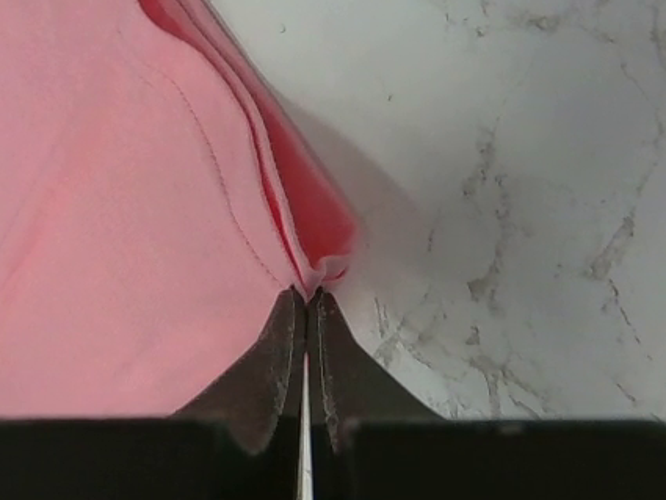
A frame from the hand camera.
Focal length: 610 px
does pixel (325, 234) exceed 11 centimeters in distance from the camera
Yes
